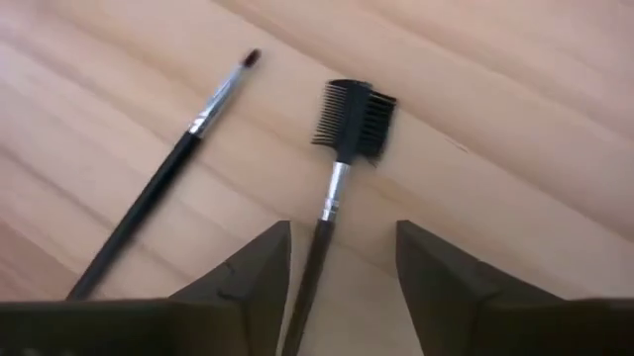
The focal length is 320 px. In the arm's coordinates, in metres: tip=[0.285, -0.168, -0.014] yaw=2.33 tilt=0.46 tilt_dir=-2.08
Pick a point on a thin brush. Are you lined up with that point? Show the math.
Thin brush: at (353, 127)
Spot straight below the gripper: (345, 234)
Error right in the image ≈ 0.003 m
Error up in the image ≈ 0.035 m
Image right, in the arm's axes = (cos(yaw), sin(yaw)) = (cos(2.33), sin(2.33)) = (-0.688, 0.725)
Image up, in the arm's axes = (-sin(yaw), cos(yaw)) = (-0.725, -0.688)
Move = error right * image right + error up * image up = 0.003 * (-0.688, 0.725) + 0.035 * (-0.725, -0.688) = (-0.027, -0.022) m
Goal = tip + move = (0.285, -0.168) + (-0.027, -0.022) = (0.258, -0.190) m
Distance to move = sqrt((-0.027)^2 + (-0.022)^2) = 0.035 m
Lined up (within 0.02 m)? 0.035 >= 0.02, so no
